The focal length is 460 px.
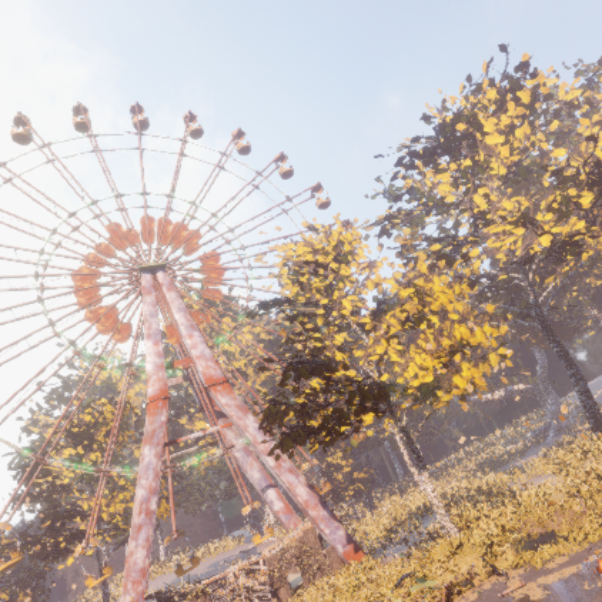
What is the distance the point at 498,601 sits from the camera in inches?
657

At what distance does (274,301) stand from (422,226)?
72.6 feet

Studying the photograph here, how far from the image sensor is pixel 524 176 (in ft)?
123

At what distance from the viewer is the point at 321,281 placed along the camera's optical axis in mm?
24913

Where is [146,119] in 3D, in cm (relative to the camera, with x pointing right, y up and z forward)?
(-1635, 1926, 4926)

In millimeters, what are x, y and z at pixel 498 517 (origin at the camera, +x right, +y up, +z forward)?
(11089, -12118, 25056)

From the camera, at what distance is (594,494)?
22.7 m

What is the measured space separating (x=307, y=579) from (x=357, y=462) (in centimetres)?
2591

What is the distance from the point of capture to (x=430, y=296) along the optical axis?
2155 cm

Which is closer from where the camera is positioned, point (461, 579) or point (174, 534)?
point (461, 579)

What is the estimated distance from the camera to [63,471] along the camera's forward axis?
4050cm

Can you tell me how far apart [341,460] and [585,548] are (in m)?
36.9

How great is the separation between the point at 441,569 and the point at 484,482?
23.8m

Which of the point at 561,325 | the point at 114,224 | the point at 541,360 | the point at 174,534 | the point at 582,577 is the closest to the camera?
the point at 582,577

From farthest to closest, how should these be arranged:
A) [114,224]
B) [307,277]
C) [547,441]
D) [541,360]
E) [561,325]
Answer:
[541,360] > [547,441] > [561,325] > [114,224] > [307,277]

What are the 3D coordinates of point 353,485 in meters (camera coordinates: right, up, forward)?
(5.90, -20.75, 50.75)

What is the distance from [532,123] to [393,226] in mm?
14257

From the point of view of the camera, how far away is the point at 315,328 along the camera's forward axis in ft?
102

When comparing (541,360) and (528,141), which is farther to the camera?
(541,360)

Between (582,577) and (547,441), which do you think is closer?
(582,577)

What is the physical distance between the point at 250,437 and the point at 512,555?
18050mm

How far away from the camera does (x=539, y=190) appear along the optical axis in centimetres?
5640

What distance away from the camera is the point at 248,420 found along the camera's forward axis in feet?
108
